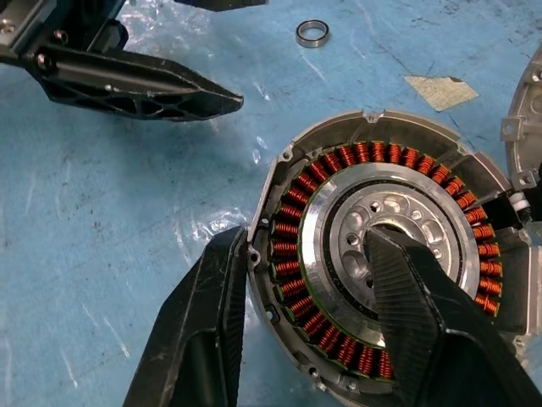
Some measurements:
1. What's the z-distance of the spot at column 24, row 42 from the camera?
Roughly 0.117 m from the viewpoint.
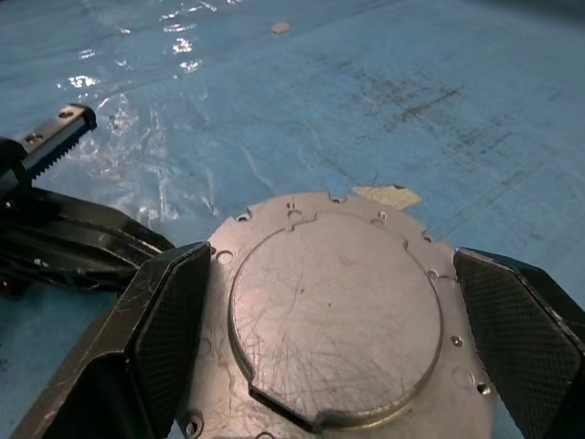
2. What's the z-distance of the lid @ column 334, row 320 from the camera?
Roughly 0.085 m from the viewpoint.
